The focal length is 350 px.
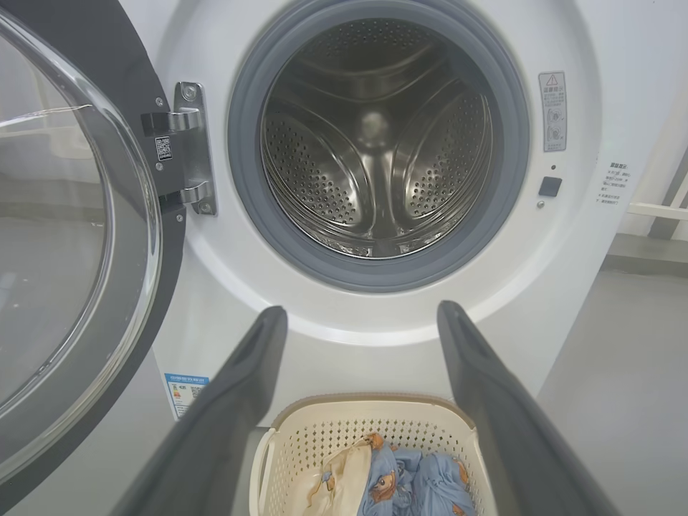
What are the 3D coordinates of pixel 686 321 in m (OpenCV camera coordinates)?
(1.095, 0.200, 1.007)

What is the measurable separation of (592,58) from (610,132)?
0.260ft

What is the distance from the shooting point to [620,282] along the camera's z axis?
3.940 ft

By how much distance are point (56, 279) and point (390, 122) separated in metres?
0.594

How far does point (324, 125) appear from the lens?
712mm

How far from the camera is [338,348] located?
501 mm

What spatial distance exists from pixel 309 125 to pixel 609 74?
513mm

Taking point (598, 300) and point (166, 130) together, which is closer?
point (166, 130)

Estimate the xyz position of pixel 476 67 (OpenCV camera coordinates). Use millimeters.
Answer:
(134, -193, 355)

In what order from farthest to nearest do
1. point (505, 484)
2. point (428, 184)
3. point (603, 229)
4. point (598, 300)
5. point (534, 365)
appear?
point (598, 300) → point (428, 184) → point (534, 365) → point (603, 229) → point (505, 484)

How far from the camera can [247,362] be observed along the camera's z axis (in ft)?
0.275

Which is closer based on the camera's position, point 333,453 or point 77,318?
point 77,318

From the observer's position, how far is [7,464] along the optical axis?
0.669 feet

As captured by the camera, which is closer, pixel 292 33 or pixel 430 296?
pixel 292 33

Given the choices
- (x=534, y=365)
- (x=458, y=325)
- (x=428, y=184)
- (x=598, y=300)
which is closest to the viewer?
(x=458, y=325)

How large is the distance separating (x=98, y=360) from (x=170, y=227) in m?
0.146

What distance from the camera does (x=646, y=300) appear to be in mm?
1102

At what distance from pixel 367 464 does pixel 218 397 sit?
0.479m

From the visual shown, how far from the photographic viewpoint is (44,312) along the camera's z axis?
0.291 meters

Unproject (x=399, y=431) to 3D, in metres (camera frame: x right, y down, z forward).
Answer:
(0.087, 0.275, 0.537)

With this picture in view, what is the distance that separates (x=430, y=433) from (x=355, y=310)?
9.22 inches

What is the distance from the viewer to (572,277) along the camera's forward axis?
1.423 feet

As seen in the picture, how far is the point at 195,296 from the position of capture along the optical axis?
470 mm
